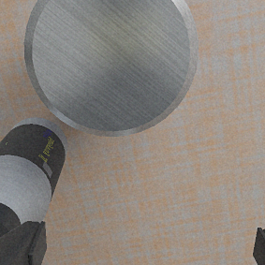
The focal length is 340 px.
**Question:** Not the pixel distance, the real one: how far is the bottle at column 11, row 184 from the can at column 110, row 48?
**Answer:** Around 4 inches.

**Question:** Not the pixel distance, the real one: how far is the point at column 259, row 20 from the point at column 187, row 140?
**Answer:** Around 4 inches.

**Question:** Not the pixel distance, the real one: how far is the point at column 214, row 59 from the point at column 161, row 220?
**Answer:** Around 6 inches.

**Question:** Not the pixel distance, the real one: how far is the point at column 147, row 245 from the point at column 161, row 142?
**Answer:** Around 4 inches.

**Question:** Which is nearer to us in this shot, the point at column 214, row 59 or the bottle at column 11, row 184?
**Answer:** The bottle at column 11, row 184.

